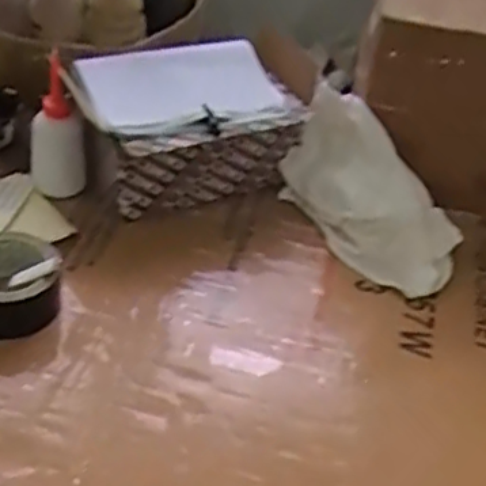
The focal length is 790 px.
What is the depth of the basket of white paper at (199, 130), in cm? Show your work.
Edge pixels: (60, 74), (306, 116)
True size ≈ 27.3 cm
Apparent size = √((306 − 60)² + (116 − 74)²) = 250 px
Distance from the camera = focal length × true size ÷ apparent size = 790 × 27.3 ÷ 250 = 86.3 cm
